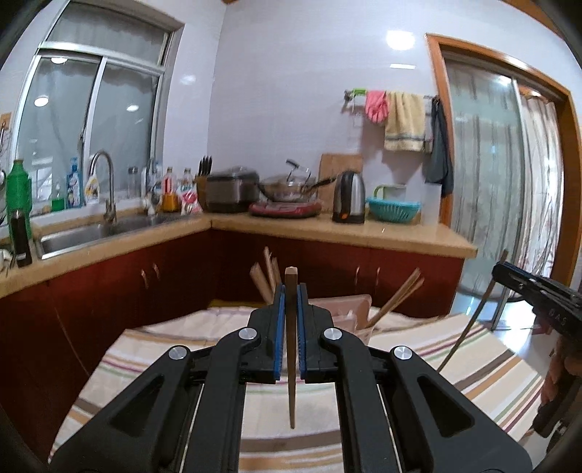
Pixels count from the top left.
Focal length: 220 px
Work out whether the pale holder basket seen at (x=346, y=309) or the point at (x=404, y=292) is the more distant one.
The pale holder basket seen at (x=346, y=309)
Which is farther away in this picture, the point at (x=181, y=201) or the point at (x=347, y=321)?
The point at (x=181, y=201)
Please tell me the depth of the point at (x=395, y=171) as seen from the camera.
117.0 cm
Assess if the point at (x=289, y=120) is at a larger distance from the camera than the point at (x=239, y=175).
Yes
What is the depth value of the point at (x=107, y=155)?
76.1 cm
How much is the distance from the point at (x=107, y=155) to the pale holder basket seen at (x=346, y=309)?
118.7 cm
